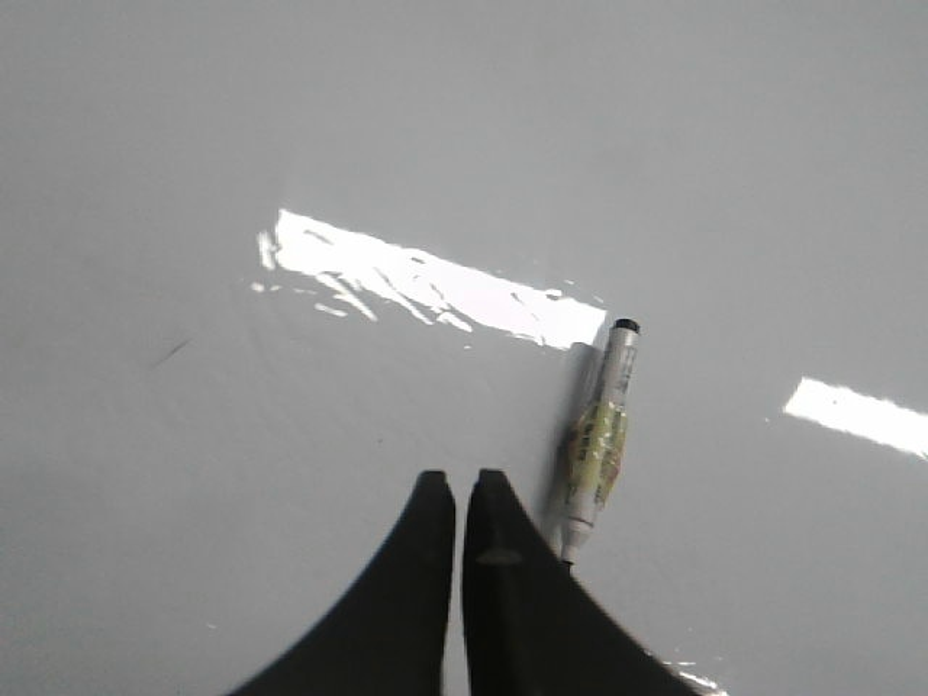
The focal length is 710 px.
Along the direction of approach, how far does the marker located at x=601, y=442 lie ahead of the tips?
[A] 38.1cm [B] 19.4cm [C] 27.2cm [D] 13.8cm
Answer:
B
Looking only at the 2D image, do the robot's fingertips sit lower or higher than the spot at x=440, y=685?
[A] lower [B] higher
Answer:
B
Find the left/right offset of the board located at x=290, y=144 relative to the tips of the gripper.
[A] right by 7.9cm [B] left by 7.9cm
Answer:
B
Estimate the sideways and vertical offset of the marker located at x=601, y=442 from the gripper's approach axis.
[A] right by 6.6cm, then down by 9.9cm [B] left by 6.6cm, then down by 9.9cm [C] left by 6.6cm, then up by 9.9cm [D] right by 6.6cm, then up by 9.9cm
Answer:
A
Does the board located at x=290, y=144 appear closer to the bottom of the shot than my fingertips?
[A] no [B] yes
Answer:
A
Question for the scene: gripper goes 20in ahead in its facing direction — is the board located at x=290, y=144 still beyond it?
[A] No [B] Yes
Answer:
A
